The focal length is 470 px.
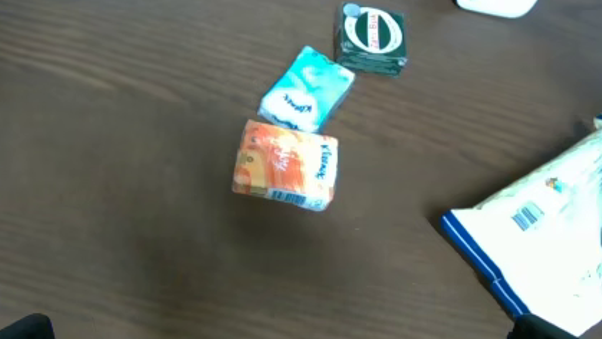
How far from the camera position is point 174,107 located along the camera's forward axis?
0.38 meters

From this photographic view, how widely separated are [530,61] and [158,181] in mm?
405

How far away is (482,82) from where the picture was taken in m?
0.47

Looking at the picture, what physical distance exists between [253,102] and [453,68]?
0.21m

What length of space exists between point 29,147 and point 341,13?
0.956ft

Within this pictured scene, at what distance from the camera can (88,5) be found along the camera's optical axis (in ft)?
1.33

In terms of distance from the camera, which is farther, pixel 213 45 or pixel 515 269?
pixel 213 45

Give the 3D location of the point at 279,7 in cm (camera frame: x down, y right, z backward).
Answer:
(-15.8, -2.2, -45.8)

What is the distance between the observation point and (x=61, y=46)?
0.38 meters

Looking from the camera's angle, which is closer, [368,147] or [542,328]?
[542,328]

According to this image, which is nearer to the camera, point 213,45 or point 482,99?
point 213,45

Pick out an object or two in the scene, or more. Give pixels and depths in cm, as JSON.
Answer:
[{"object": "small barcode", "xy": [529, 219], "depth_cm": 36.6}]

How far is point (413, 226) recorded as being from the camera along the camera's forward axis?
1.239 ft

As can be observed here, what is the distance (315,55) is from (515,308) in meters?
0.25

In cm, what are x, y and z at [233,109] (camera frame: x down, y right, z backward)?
(-5.0, -5.7, -39.0)

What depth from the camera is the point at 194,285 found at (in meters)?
0.32

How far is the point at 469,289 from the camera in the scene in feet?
1.19

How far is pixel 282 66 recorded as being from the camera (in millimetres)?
424
